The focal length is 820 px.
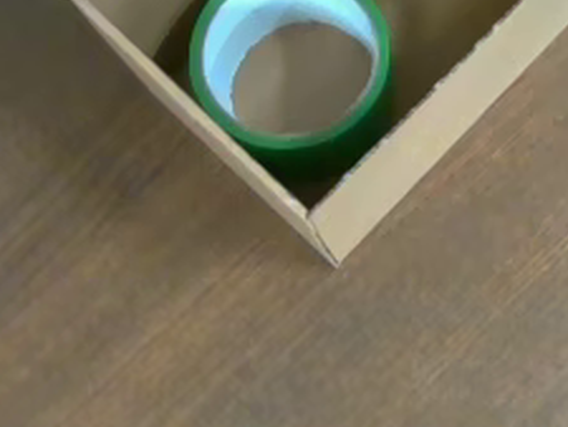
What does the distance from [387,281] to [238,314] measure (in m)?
0.073

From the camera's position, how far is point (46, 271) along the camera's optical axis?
0.421 meters

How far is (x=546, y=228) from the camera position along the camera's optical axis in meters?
0.381

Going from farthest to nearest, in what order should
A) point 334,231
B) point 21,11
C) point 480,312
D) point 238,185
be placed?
point 21,11, point 238,185, point 480,312, point 334,231

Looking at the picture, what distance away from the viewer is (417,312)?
384 mm

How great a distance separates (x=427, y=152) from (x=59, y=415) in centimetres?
21.3

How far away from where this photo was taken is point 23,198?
43.2 cm

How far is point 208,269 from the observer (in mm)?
407

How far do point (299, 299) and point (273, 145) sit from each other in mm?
78

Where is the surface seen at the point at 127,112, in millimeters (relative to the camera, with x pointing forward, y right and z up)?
(433, -76, 50)

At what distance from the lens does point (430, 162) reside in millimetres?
379

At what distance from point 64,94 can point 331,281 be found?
16.9 centimetres

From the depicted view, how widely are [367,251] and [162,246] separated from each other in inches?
3.94

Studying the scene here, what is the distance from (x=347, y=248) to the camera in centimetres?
37.9

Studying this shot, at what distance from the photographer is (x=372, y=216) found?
0.370 m

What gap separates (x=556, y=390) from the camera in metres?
0.363

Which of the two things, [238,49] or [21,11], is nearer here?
[238,49]

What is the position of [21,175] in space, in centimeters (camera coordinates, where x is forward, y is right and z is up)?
(43.6, -12.8, 1.8)

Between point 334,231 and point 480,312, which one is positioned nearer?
point 334,231

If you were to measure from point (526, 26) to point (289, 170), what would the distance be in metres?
0.125

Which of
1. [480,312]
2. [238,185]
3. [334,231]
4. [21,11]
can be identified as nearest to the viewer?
[334,231]

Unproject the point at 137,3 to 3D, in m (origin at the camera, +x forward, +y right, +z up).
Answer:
(0.385, -0.063, 0.093)

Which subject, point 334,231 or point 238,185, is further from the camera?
point 238,185
